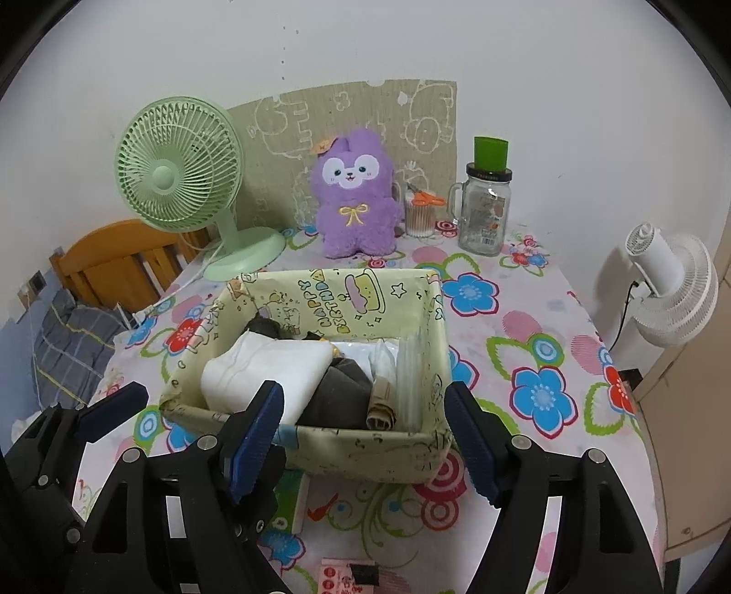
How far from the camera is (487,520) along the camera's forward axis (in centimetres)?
15.8

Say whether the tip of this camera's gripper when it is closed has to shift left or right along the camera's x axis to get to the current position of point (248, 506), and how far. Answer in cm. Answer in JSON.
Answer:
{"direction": "left", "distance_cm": 4.0}

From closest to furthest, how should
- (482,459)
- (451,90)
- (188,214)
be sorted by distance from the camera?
(482,459), (188,214), (451,90)

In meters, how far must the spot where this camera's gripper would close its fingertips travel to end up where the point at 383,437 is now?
0.028

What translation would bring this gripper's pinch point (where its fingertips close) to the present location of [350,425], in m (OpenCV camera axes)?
(-0.010, 0.043, 0.060)

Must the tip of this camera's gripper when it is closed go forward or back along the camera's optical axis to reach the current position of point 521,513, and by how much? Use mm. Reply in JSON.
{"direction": "back", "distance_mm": 89}

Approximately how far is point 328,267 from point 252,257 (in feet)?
0.457

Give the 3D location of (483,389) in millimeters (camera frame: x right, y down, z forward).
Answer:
(116, 75, 249)

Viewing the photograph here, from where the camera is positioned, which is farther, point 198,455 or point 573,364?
point 573,364

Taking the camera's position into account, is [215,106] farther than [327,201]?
No

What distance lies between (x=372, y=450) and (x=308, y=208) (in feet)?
1.673

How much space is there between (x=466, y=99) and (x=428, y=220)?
0.798 ft

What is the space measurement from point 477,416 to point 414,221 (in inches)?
17.04

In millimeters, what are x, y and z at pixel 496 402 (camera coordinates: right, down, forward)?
(126, 84, 236)

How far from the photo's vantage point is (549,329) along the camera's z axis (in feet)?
0.959

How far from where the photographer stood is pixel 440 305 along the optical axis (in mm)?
202

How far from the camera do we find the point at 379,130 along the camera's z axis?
0.424m

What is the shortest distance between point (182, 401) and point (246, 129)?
50.1cm

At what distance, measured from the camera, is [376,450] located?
0.134m

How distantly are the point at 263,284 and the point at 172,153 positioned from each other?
0.232m

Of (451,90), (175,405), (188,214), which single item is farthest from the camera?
(451,90)

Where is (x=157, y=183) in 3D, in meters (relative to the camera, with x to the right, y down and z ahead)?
(-0.276, -0.174, 0.273)

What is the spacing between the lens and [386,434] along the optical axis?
13.4 cm

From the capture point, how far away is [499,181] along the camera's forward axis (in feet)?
1.095

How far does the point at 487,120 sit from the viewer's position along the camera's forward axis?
0.383 metres

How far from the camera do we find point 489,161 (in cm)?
32.8

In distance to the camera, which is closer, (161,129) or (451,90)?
(161,129)
